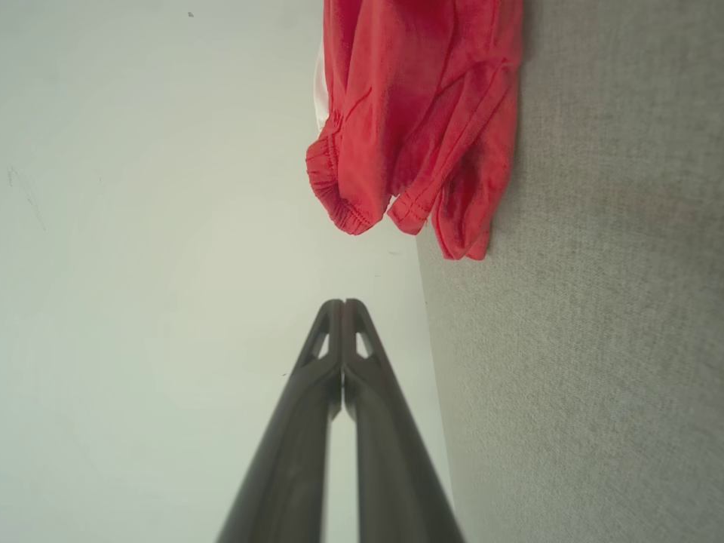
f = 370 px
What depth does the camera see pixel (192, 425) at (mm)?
Close to 685 millimetres.
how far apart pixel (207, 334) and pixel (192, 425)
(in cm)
approx 21.1 centimetres
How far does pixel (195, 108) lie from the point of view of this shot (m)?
It's 0.467 metres away.
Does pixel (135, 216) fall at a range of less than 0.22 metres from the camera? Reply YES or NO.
NO.
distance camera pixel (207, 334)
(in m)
Close to 0.607 metres.
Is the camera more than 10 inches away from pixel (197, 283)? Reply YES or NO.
YES.
